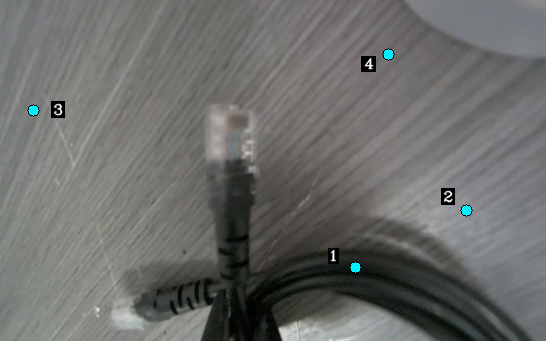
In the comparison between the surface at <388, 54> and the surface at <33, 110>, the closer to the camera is the surface at <388, 54>.
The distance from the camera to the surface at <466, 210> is 7 cm.
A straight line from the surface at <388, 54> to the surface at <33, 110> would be 13 cm long.
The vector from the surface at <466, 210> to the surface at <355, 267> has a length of 3 cm.
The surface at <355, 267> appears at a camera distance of 8 cm.
